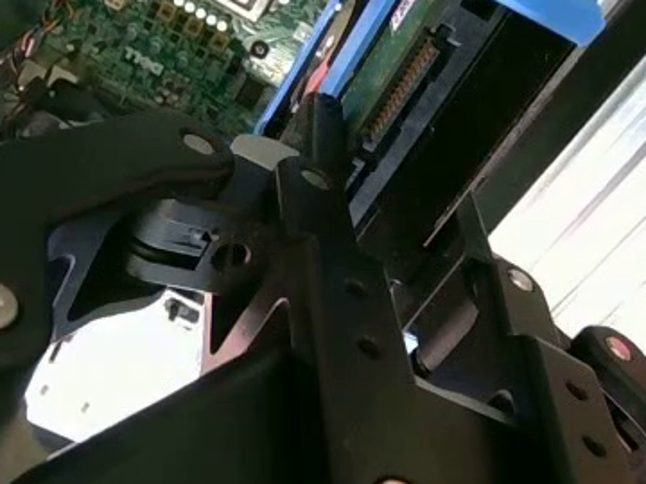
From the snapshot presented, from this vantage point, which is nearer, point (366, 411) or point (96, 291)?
point (366, 411)

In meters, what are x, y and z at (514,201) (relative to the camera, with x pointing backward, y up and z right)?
(-0.307, 0.018, 0.083)

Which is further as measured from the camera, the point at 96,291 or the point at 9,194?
the point at 96,291

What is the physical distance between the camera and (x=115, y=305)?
0.11 metres

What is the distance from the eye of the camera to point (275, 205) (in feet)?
0.37

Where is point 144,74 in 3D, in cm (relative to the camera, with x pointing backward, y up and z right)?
(-45.5, 10.9, -11.6)

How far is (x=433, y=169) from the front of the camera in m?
0.14

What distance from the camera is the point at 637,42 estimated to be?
10.53 inches

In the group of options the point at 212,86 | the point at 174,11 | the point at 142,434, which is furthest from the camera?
the point at 212,86

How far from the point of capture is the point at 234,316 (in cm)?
11.6

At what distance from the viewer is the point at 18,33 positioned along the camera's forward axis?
0.43 meters

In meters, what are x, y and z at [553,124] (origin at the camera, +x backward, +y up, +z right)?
(-0.288, 0.048, 0.094)

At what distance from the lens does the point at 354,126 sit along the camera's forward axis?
14.5 centimetres

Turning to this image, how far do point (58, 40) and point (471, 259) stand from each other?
15.49 inches

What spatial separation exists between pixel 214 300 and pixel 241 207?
0.056ft

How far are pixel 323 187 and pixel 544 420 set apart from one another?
5.1 centimetres

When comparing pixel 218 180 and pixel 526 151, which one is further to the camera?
pixel 526 151

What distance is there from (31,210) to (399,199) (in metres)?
0.07

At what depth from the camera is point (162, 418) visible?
7.1 centimetres

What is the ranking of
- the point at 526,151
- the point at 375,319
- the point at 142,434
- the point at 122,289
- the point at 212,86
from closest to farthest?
1. the point at 142,434
2. the point at 375,319
3. the point at 122,289
4. the point at 526,151
5. the point at 212,86

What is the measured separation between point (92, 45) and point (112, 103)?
0.149 ft

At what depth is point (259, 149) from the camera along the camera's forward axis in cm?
13.1

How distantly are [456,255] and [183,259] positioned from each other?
0.05 meters
